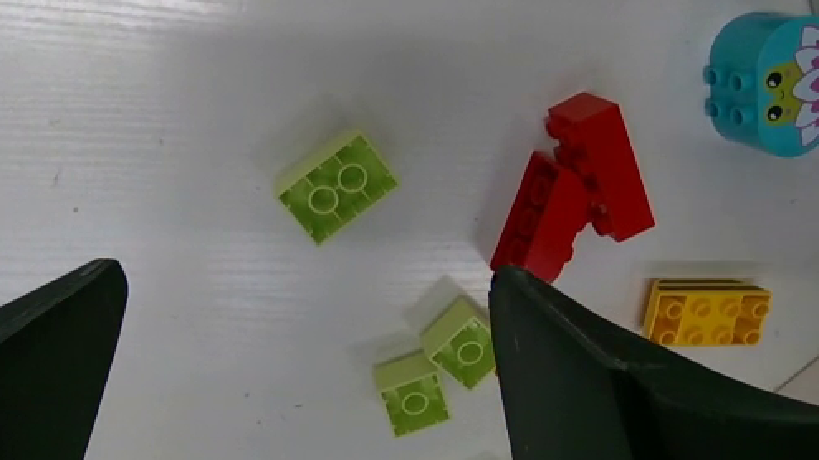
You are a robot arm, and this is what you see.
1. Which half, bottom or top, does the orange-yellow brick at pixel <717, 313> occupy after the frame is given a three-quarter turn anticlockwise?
bottom
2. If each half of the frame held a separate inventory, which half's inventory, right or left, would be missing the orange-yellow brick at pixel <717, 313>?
left
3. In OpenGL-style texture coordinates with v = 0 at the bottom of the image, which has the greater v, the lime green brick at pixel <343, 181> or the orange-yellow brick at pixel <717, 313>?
the lime green brick
